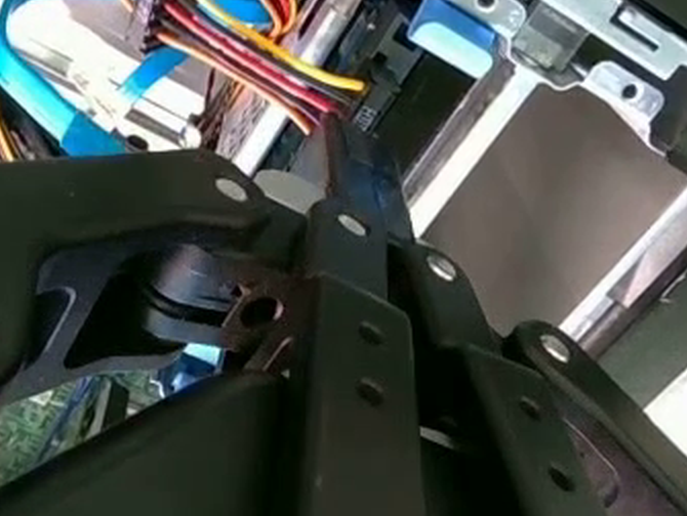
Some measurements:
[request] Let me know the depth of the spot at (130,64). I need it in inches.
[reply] Around 11.1 in.
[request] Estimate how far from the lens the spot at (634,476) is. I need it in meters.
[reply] About 0.109 m.
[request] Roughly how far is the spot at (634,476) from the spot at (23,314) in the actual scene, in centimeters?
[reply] Somewhere around 7.9 cm.
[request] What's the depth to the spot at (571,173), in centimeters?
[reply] The camera is 24.9 cm from the spot at (571,173).
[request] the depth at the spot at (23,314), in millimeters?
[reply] Roughly 76 mm.
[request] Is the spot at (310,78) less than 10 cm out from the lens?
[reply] no
